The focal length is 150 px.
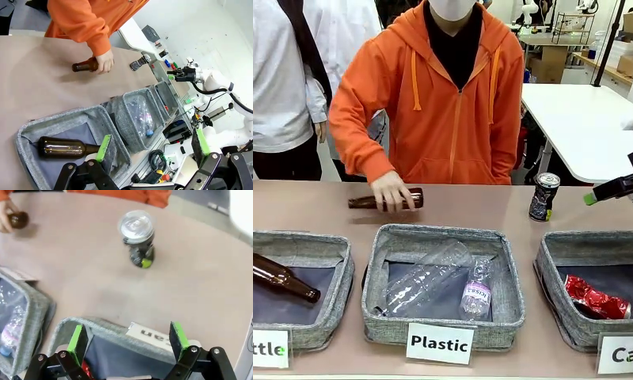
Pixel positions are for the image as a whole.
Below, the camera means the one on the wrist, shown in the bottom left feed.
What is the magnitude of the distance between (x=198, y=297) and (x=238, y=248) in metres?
0.186

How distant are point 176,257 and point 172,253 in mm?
13

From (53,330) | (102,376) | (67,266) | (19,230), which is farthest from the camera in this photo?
(19,230)

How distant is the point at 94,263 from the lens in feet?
1.163

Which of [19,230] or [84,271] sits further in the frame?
[19,230]

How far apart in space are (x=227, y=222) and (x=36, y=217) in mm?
1690

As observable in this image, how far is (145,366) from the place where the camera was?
27.4cm

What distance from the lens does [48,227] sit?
16.17 inches

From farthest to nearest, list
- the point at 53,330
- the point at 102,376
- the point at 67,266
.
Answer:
the point at 67,266, the point at 53,330, the point at 102,376

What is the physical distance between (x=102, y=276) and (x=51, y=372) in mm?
272

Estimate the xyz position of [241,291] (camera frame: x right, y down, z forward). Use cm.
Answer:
(27.1, 1.5, 28.9)

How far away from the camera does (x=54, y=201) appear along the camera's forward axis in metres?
0.443

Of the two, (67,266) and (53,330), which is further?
(67,266)

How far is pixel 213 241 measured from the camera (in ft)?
1.082

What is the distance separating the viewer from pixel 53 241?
0.393m

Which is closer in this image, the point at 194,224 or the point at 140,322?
the point at 140,322

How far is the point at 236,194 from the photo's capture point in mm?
367

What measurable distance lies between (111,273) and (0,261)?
435mm

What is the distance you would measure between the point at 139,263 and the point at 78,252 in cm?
15.9

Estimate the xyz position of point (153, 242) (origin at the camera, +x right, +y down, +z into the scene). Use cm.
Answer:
(6.5, -10.0, 34.8)

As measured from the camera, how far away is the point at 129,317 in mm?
313

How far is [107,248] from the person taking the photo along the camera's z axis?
0.360m

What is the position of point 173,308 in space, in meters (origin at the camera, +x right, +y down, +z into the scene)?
(0.098, 0.048, 0.305)
